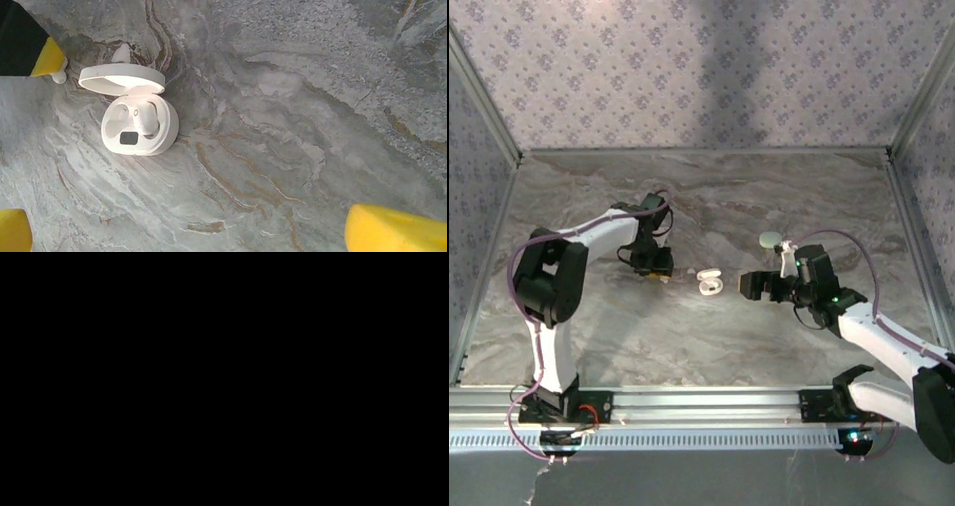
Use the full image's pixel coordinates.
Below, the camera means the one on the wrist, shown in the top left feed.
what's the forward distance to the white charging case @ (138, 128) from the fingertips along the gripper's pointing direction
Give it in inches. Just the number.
4.2

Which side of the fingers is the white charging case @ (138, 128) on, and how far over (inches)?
left by 1.2

